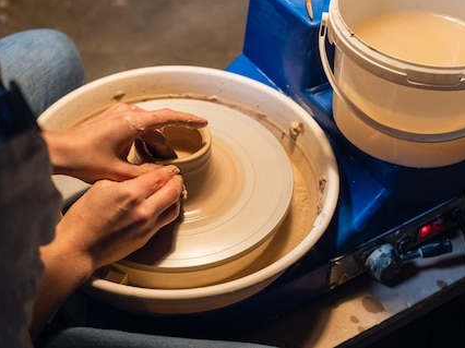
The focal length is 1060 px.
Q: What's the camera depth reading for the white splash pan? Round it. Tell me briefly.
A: Somewhere near 1.4 m.
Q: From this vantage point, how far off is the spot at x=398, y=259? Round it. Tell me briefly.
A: The spot at x=398, y=259 sits about 1.2 m away.
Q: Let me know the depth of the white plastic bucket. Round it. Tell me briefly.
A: 1.1 m or so.
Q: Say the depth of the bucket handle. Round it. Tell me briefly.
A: The depth is 1.2 m.
